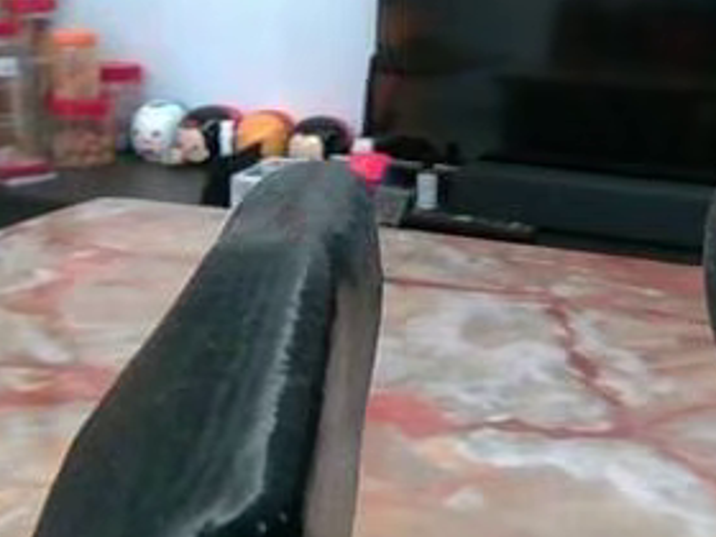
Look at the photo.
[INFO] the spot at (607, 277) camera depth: 30.2 inches
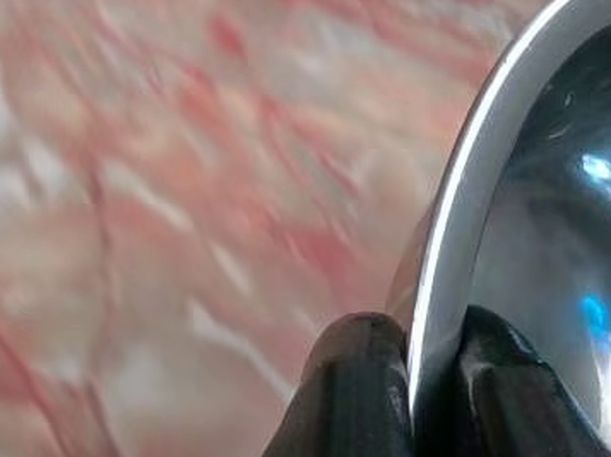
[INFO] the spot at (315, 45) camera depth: 14.6 inches
